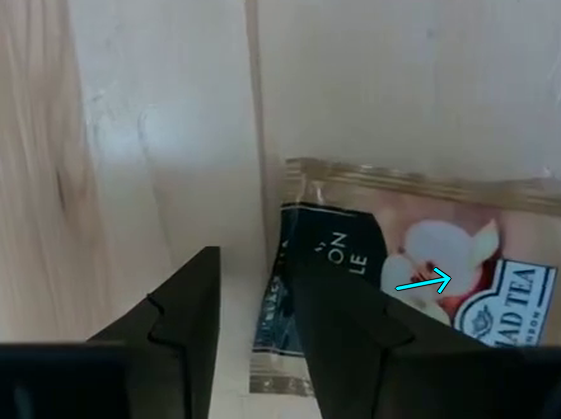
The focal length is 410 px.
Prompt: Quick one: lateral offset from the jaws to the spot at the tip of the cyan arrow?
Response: 4.6 centimetres right

